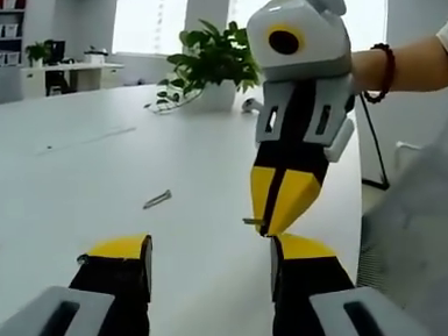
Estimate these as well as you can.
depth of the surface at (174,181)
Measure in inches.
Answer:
About 16.3 inches.
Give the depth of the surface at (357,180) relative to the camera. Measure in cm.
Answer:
About 50.7 centimetres.
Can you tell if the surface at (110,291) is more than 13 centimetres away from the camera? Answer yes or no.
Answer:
No
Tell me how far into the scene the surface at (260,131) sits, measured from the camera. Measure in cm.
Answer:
Roughly 19.7 centimetres from the viewpoint.
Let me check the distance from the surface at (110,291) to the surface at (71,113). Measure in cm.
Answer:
The distance is about 79.8 centimetres.
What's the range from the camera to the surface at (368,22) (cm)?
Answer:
I'd say 179.3 centimetres.
